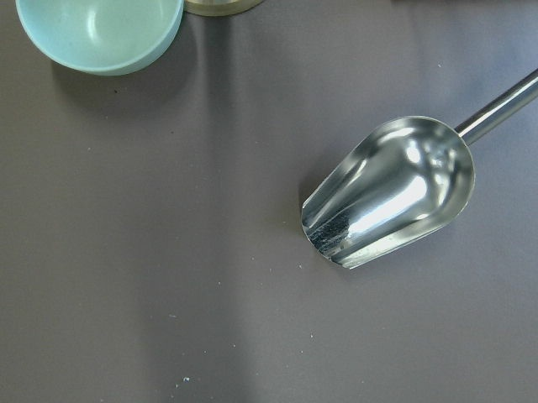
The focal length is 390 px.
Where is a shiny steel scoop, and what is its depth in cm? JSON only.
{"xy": [390, 195], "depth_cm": 33.7}
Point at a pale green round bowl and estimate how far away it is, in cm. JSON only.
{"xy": [98, 31], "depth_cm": 35.9}
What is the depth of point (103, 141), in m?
0.359
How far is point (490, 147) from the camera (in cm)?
36.1
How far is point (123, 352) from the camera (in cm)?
35.3
